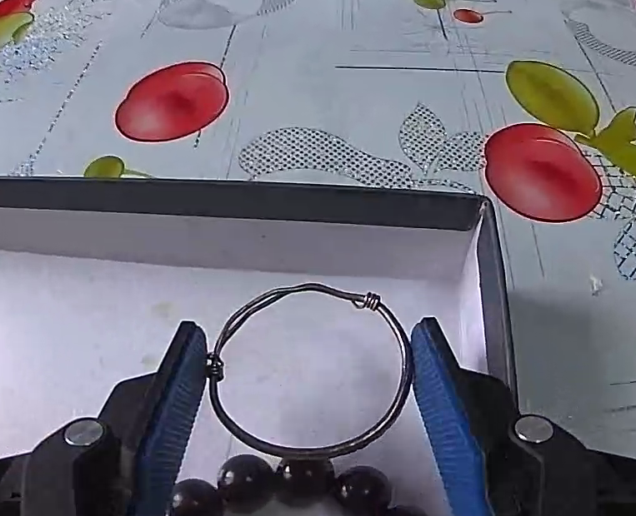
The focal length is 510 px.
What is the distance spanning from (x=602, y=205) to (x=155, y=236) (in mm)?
165

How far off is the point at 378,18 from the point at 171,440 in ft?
0.793

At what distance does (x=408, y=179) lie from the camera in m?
0.190

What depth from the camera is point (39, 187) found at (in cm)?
14.4

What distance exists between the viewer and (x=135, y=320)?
0.515ft

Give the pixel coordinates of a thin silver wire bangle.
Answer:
(311, 376)

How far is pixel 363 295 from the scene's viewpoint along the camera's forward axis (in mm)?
155

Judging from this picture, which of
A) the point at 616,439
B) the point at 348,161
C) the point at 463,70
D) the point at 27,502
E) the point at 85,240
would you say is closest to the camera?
the point at 27,502

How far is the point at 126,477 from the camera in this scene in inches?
2.87

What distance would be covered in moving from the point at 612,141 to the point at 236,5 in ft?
0.712

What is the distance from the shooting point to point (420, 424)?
137 mm

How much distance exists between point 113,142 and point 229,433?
0.457 ft

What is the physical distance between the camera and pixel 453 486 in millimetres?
82

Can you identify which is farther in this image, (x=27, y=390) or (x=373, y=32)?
(x=373, y=32)

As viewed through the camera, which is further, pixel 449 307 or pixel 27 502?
pixel 449 307

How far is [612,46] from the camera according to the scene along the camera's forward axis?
0.243 metres

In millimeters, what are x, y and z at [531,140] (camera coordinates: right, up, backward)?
(91, 48, -200)

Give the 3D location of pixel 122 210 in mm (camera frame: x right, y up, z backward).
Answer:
(-60, 14, -148)
